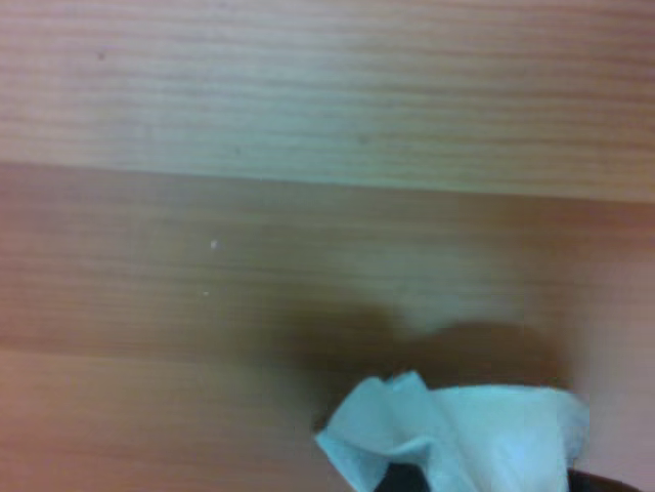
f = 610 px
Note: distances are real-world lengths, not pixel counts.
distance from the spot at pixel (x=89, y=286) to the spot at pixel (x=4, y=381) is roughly 2.9 cm
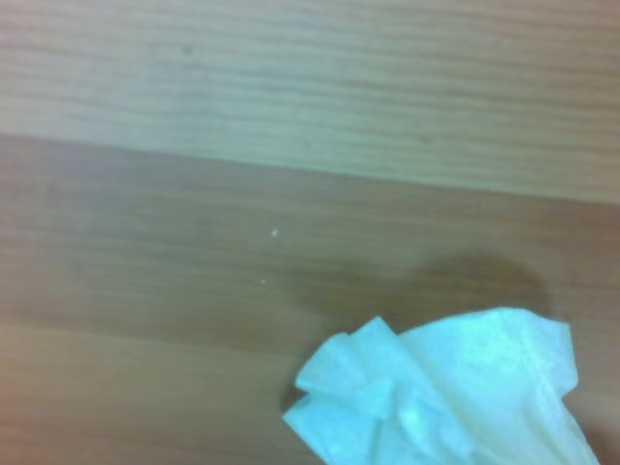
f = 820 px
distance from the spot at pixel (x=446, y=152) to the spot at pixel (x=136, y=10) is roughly 6.2 cm
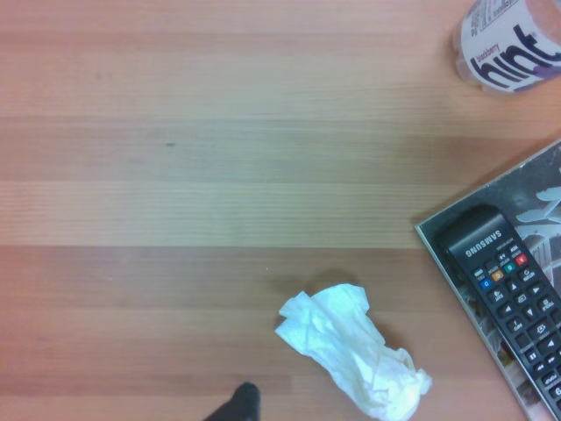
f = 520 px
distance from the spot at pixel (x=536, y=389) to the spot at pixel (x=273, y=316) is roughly 17.4 cm
